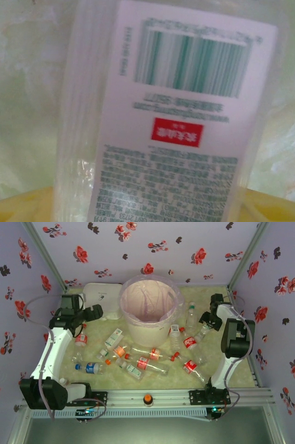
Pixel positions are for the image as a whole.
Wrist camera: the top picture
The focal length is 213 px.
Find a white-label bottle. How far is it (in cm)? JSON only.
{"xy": [172, 133], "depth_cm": 6.4}
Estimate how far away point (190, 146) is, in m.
0.064
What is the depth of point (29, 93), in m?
0.115
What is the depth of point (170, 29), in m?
0.062
